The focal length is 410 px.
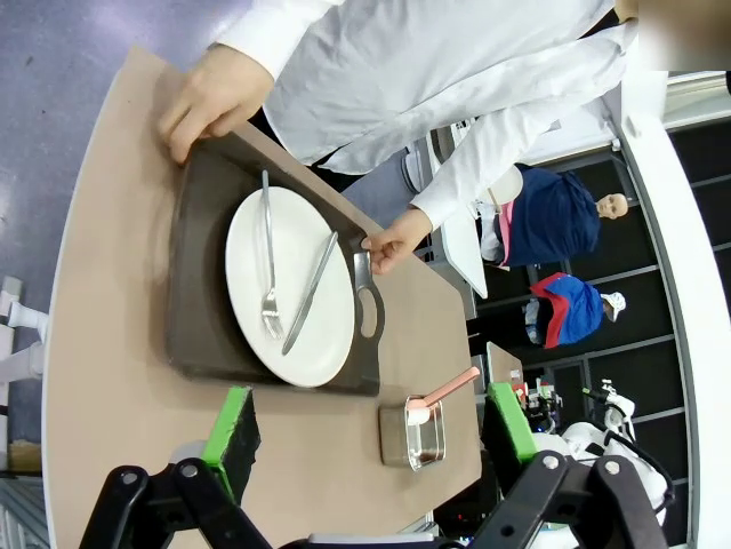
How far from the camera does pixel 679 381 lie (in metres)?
3.491

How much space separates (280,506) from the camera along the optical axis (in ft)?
1.373

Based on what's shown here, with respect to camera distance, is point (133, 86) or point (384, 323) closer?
point (133, 86)

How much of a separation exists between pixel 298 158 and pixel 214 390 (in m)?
0.470

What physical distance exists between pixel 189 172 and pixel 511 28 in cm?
46.3

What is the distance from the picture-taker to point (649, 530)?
6.5cm

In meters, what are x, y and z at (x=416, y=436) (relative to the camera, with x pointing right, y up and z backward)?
(0.098, -0.295, -0.747)

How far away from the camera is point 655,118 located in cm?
378.6

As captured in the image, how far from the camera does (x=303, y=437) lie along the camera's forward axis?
19.20 inches

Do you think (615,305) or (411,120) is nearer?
(411,120)

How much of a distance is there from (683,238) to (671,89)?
1658 mm

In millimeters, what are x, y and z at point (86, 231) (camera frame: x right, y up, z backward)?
(-235, 41, -294)

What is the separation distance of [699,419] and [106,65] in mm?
5222

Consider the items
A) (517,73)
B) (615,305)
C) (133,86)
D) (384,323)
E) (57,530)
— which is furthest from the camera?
(615,305)

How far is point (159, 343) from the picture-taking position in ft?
1.120

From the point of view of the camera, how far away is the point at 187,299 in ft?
1.245

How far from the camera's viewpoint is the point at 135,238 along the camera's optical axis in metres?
0.339

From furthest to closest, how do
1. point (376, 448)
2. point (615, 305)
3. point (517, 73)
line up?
point (615, 305) → point (376, 448) → point (517, 73)

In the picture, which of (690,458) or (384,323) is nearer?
(384,323)

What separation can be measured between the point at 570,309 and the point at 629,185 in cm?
251.2

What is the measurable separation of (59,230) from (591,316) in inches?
131.75

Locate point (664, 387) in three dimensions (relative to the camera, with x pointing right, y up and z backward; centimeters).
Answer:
(325.3, -115.4, -358.5)

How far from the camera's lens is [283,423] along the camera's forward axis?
46.2 centimetres
